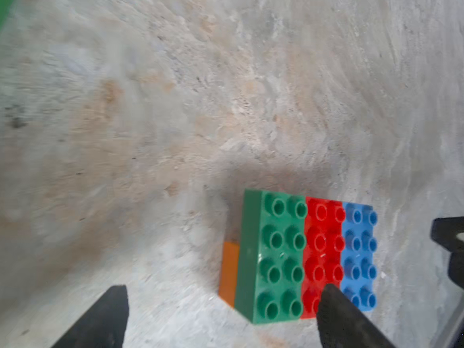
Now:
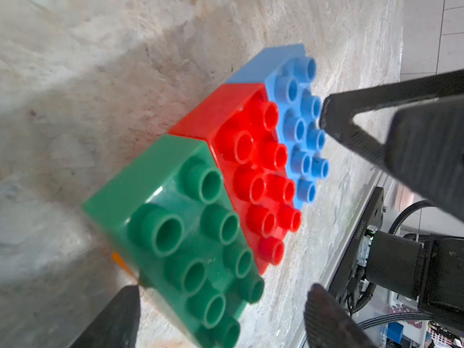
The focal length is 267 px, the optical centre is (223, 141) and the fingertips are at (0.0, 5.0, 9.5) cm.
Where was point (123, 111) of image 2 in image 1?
[241, 181]
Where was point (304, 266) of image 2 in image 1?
[402, 322]
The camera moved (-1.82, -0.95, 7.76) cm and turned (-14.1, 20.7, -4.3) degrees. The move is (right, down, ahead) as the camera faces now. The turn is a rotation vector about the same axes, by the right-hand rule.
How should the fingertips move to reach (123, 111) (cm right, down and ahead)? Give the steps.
In image 1: (241, 181)
Lens distortion: small
Corrected for the turn = (241, 181) rotated by (14.1, -20.7, 4.3) degrees = (141, 112)
Disparity in x = 141 - 123 = 18 px
Pixels from centre = 141 - 223 = -82 px
Depth = (focal length * move right - pixels from centre * move ahead) / disparity = (267 * (-1.82) - (-82) * 7.76) / 18 = (-485.94 - (-636.32)) / 18 = 150.38 / 18 = 8.4 cm
Right of the camera = (x - centre x) * depth / focal length = (123 - 223) * 8.4 / 267 = -3.1 cm
Down from the camera = (y - centre y) * depth / focal length = (111 - 141) * 8.4 / 267 = -0.9 cm
Offset = (right, down, depth) - fingertips = (-3.1, -0.9, 8.4) - (0.0, 5.0, 9.5) = (-3.1, -5.9, -1.1) cm
Would closing now pinch that exact spot? no
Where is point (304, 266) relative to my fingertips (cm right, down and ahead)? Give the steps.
In image 1: (402, 322)
Lens distortion: small, but non-square pixels can throw off triangulation
Estimated depth: about 22.7 cm
Right of the camera: about 6.9 cm
Down from the camera: about 10.0 cm
Offset = (right, down, depth) - fingertips = (6.9, 10.0, 22.7) - (0.0, 5.0, 9.5) = (6.9, 5.0, 13.2) cm
Would closing now pinch that exact spot? no
